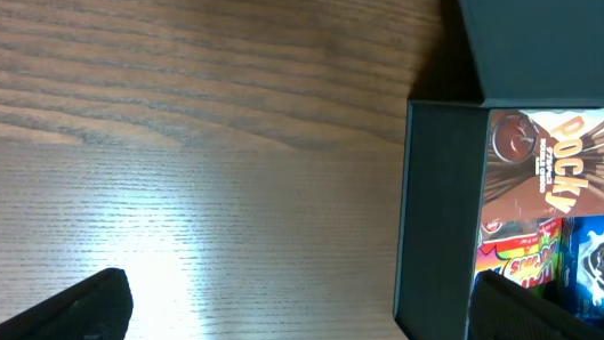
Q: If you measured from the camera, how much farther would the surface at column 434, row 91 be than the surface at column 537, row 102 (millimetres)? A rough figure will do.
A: ~75 mm
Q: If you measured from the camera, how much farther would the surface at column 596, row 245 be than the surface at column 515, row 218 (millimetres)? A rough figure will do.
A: ~43 mm
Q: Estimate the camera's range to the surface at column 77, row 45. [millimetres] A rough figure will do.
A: ~212 mm
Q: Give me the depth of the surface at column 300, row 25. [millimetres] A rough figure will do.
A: ~240 mm
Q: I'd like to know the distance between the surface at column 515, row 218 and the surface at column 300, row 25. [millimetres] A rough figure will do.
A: ~189 mm
